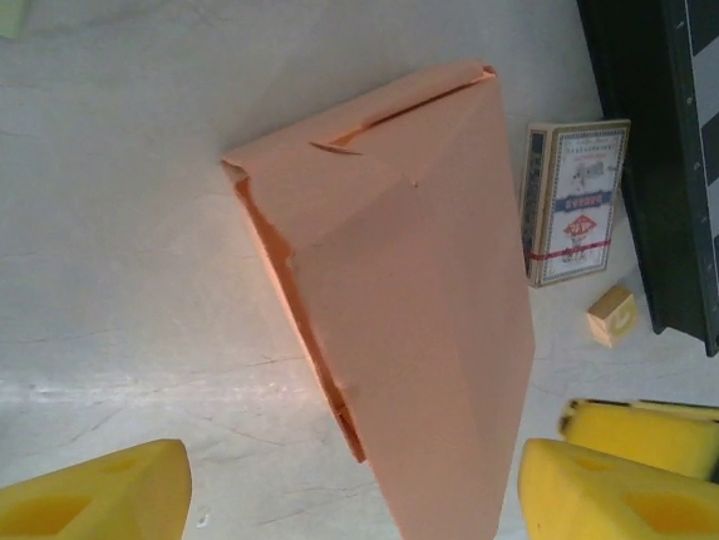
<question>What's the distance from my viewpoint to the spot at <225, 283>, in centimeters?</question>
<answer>Somewhere near 21.2 cm.</answer>
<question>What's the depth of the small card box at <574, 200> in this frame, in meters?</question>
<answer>Roughly 0.269 m.</answer>
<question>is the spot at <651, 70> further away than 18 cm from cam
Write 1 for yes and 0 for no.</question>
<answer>1</answer>
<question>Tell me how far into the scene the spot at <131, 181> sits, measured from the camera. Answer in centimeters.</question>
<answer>Maybe 18.3 cm.</answer>
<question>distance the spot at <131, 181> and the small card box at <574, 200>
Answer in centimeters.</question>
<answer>It comes to 22.0 cm.</answer>
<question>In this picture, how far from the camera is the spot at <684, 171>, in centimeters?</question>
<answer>27.0 cm.</answer>
